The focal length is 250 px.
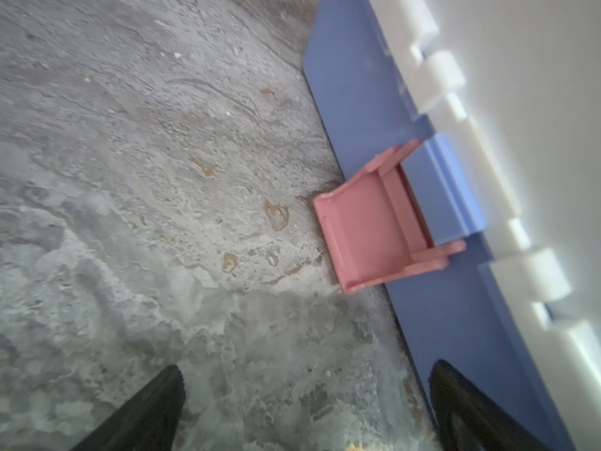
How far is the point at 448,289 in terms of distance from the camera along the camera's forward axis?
4.00 inches

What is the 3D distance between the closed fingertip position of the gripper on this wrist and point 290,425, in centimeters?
3.3

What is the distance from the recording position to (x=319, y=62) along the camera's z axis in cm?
15.2

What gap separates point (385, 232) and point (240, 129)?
3.79 inches

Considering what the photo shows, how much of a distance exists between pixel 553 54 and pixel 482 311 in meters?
0.074

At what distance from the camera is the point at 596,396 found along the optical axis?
63 millimetres

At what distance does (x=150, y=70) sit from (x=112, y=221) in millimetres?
81

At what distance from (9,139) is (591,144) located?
201 mm

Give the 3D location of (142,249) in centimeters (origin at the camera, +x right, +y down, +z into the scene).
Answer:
(-7.0, 1.0, 11.3)

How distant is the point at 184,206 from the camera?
0.409 ft

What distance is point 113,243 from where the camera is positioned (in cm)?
11.1

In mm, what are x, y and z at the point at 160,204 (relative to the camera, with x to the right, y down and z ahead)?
(-66, -9, 122)

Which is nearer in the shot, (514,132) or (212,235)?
(514,132)

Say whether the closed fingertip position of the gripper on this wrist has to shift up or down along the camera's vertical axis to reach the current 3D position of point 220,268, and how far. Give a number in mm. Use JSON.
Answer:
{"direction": "up", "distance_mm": 34}

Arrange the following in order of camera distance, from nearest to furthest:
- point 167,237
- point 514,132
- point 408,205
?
point 514,132, point 408,205, point 167,237

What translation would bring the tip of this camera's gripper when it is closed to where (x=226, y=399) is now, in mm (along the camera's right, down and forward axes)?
(-32, 15, 12)

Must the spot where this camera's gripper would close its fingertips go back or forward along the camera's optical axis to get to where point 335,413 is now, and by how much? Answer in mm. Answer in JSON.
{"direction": "forward", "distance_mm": 23}

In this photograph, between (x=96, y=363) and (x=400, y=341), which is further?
(x=400, y=341)

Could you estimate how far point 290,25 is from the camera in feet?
0.601

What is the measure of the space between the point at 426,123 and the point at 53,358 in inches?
6.33

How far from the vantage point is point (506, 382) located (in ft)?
0.284

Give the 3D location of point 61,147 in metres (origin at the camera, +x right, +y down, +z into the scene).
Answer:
(-0.107, -0.033, 0.117)

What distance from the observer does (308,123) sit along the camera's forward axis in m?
0.162

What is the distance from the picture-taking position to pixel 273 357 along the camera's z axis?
0.115m

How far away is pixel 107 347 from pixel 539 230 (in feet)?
0.500

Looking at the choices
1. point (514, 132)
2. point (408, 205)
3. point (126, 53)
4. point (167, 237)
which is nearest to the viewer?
point (514, 132)
